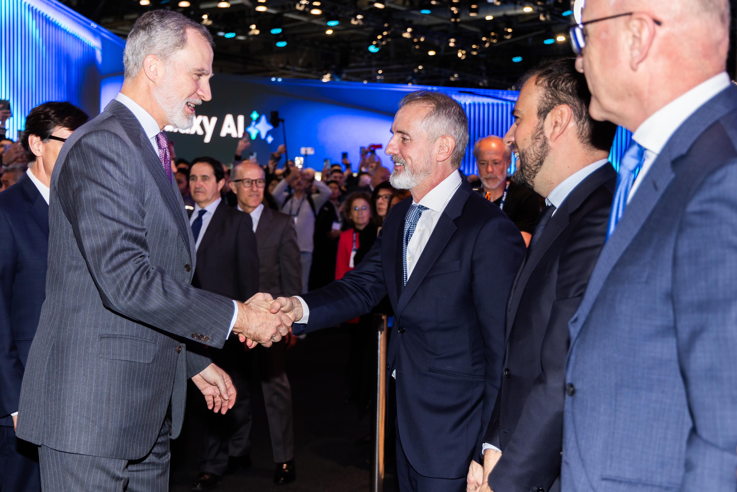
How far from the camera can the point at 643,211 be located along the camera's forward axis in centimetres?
111

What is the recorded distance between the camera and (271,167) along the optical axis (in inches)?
442

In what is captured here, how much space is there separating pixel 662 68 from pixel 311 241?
7.97m

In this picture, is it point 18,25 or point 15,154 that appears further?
point 18,25

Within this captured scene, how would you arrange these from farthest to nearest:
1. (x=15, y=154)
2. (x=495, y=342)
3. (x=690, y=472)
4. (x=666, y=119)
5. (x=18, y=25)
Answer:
(x=18, y=25), (x=15, y=154), (x=495, y=342), (x=666, y=119), (x=690, y=472)

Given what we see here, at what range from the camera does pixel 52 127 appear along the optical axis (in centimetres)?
277

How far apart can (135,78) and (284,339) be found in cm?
253

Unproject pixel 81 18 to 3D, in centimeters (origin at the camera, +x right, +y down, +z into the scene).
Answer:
(-480, -380, 1120)

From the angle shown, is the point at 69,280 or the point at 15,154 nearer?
the point at 69,280

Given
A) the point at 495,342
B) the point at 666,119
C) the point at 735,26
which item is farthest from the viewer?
the point at 735,26

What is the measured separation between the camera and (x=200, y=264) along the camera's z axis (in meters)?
4.37

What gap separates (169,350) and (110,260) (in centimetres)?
38

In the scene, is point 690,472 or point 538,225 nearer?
point 690,472

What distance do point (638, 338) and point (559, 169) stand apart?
819 mm

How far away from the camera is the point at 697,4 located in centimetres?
113

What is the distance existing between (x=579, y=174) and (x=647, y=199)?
0.70 metres

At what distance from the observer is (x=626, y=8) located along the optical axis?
46.9 inches

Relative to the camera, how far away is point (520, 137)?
1.91 m

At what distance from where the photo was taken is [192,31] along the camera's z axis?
2336 mm

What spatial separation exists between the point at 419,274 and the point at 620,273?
1255mm

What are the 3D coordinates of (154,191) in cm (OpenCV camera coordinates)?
(-66, -17, 208)

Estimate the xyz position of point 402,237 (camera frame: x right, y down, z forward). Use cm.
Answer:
(13, -3, 260)

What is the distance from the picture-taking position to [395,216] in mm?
2723
